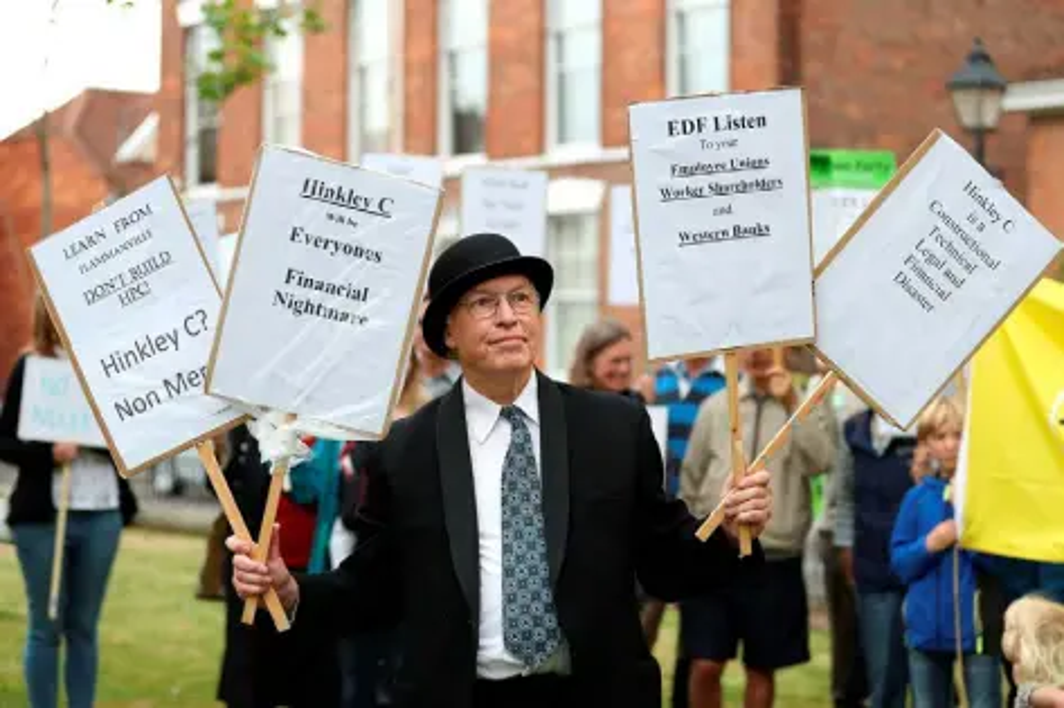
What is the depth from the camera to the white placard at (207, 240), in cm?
1028.9
